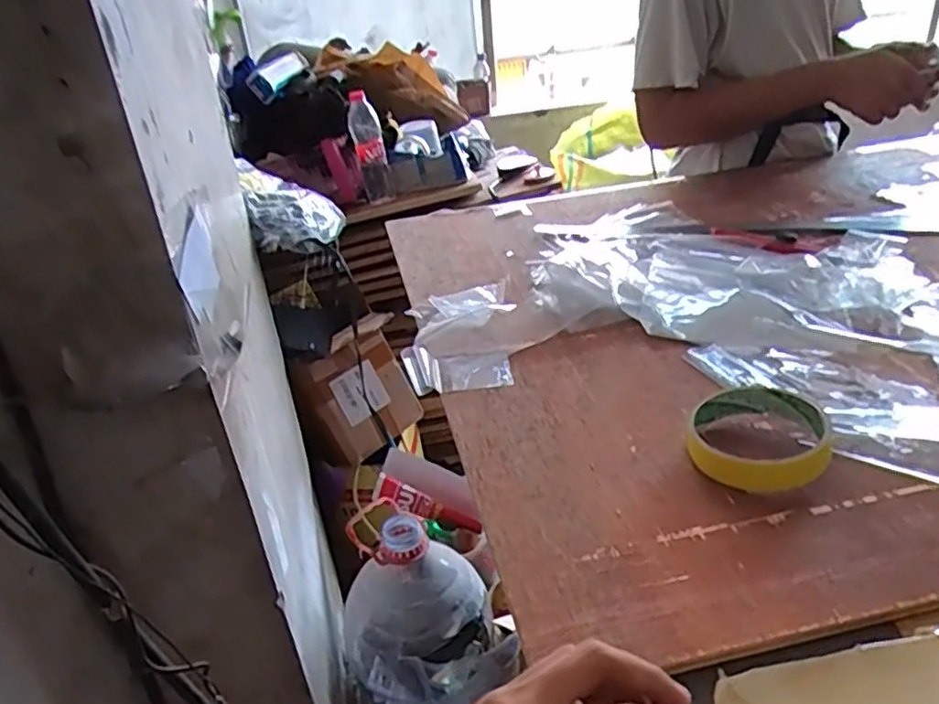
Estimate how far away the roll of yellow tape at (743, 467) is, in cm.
44.6
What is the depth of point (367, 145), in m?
1.44
